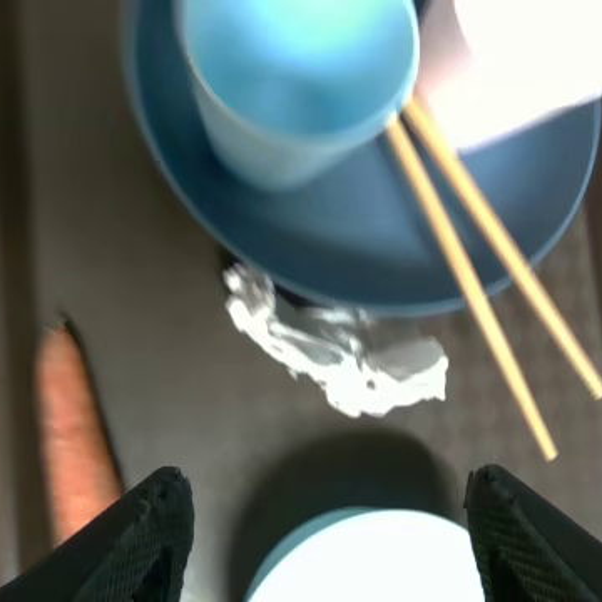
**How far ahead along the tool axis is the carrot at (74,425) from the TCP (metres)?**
0.089 m

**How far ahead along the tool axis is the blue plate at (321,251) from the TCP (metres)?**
0.159 m

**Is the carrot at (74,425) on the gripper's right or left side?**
left

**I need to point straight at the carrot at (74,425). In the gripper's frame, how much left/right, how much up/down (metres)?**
left 0.093 m / down 0.058 m

